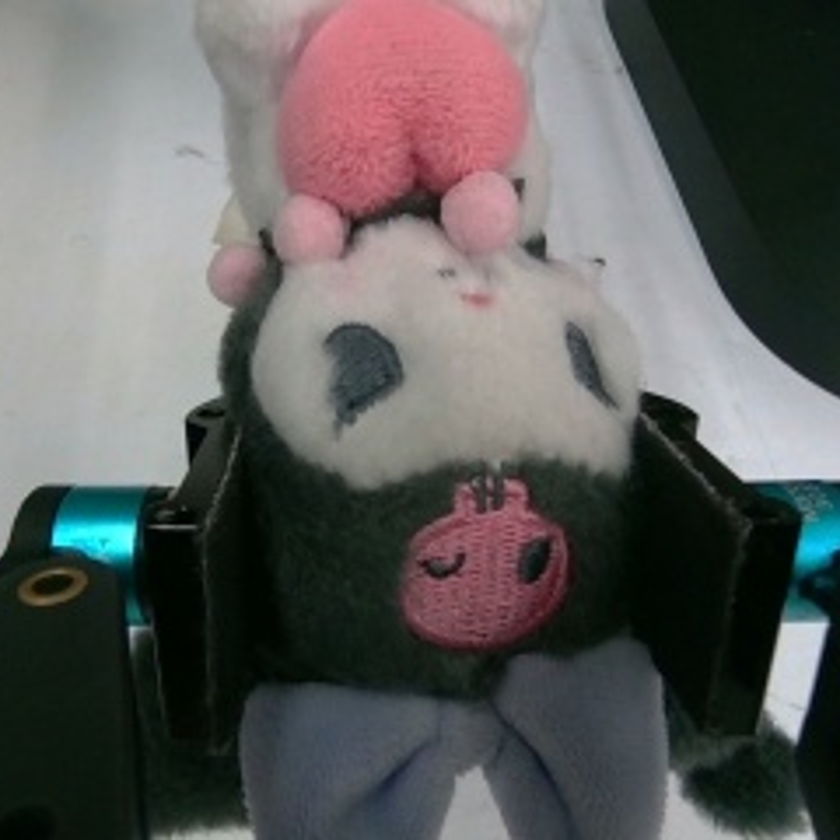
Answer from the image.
<question>What's the minimum gripper opening that fits around the pink embroidered skull in centimetres? Return JSON.</question>
<answer>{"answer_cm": 1.5}</answer>
<question>Work out how far the pink embroidered skull is from the camera's viewpoint. [centimetres] Return JSON.</question>
<answer>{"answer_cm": 6.6}</answer>
